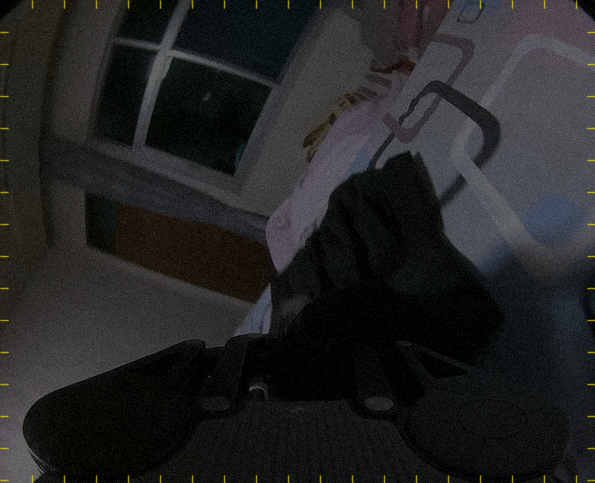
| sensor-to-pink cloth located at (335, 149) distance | 0.90 meters |
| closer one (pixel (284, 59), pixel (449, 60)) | Pixel (449, 60) |
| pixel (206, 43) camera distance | 1.37 meters |
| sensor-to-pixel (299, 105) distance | 1.68 meters |
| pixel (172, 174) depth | 1.99 meters |
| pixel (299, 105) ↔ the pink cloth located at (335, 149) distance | 1.02 meters |
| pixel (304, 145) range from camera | 1.81 meters |
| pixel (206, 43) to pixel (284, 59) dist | 0.55 meters |
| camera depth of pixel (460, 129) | 0.34 meters |
